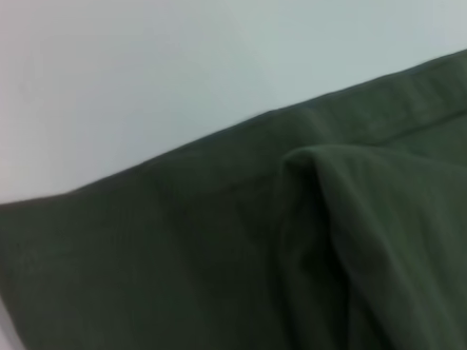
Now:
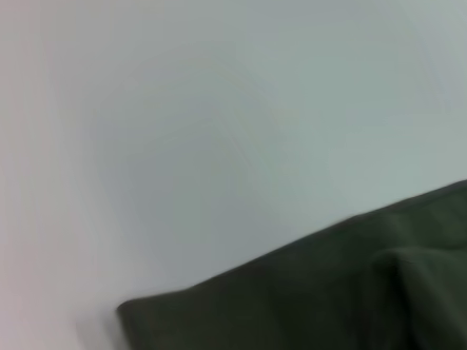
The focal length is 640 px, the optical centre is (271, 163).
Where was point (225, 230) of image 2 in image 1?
[112, 125]
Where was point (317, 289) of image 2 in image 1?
[222, 192]
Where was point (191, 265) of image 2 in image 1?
[68, 165]
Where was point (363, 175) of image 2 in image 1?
[279, 65]
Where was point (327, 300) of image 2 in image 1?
[233, 205]
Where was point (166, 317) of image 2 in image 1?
[32, 227]
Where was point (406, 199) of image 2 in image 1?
[327, 93]
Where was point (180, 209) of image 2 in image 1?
[56, 99]
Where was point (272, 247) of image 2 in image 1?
[170, 145]
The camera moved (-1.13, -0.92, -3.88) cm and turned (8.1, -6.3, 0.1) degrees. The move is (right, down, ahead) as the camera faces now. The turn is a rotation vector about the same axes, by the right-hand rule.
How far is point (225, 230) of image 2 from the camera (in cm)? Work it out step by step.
Match in image 1: (112, 125)
Lens distortion: small
With the camera's turn undone = (112, 125) rotated by (-8.1, 6.3, -0.1) degrees = (185, 216)
Disparity in x = 185 − 225 = -40 px
Pixels from centre = 185 − 271 = -86 px
Depth = (focal length × move right − pixels from centre × move ahead) / disparity = (640 × (-1.13) − (-86) × (-3.88)) / (-40) = (-723.2 − 333.68) / (-40) = -1056.88 / (-40) = 26.4 cm
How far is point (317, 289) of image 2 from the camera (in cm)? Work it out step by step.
Match in image 1: (222, 192)
Lens distortion: small
With the camera's turn undone = (222, 192) rotated by (-8.1, 6.3, -0.1) degrees = (292, 284)
Disparity in x = 292 − 317 = -25 px
Pixels from centre = 292 − 271 = 21 px
Depth = (focal length × move right − pixels from centre × move ahead) / disparity = (640 × (-1.13) − 21 × (-3.88)) / (-25) = (-723.2 − (-81.48)) / (-25) = -641.72 / (-25) = 25.7 cm
